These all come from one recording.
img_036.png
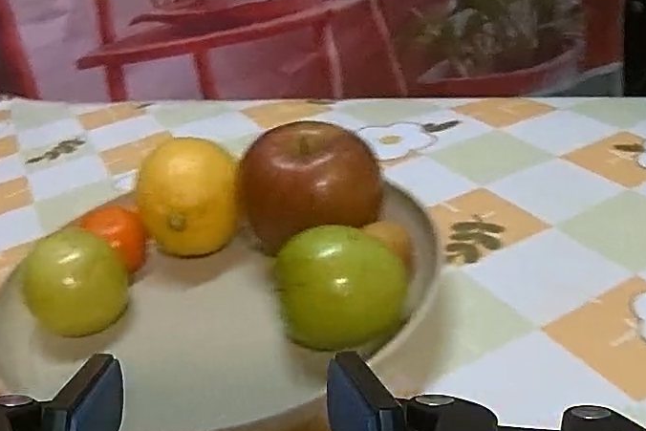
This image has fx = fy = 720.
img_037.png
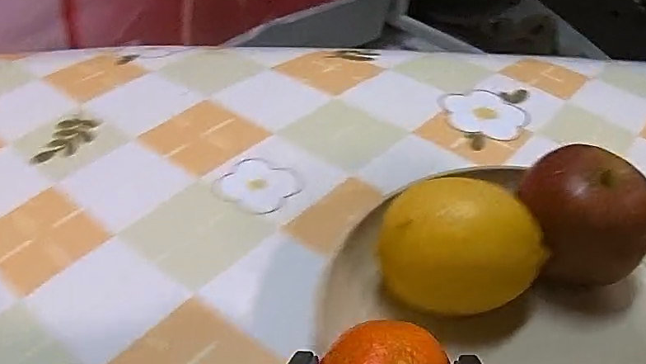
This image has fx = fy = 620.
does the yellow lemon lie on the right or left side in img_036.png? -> left
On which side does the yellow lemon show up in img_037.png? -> right
